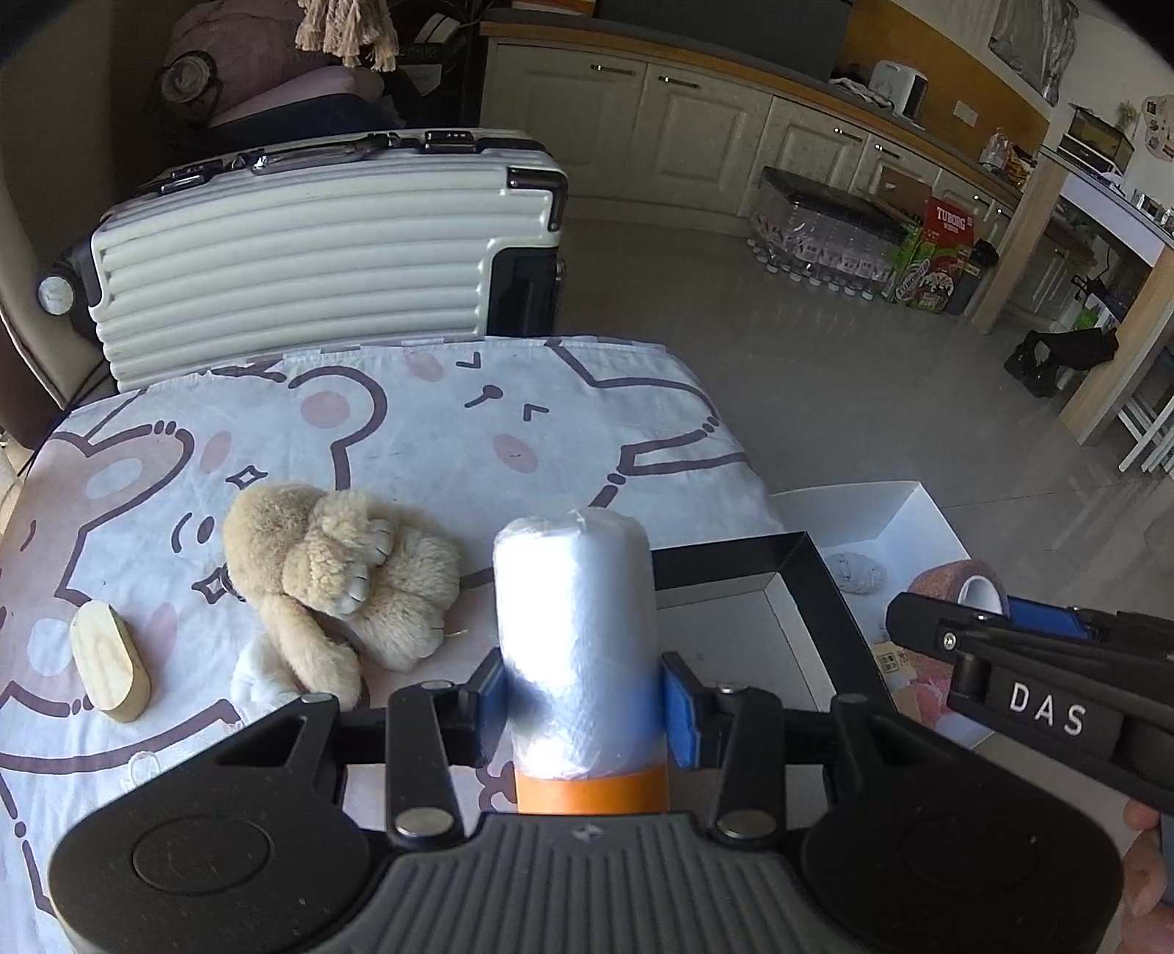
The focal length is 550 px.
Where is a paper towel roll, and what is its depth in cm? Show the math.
Location: (577, 594)
Edge pixels: (502, 650), (656, 638)
Apparent size = sqrt((656 - 502)^2 + (650 - 638)^2) = 154 px
Physical size ≈ 3.8 cm
Distance from the camera = focal length * physical size / apparent size = 550 * 3.8 / 154 = 13.6 cm
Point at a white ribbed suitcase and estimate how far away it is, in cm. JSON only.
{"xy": [430, 233], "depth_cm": 42.2}
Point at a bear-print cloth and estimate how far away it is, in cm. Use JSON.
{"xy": [478, 435], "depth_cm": 44.3}
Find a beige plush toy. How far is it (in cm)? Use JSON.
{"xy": [344, 555], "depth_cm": 27.6}
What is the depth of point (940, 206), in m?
1.091
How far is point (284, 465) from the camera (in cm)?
39.2
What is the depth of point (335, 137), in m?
0.441
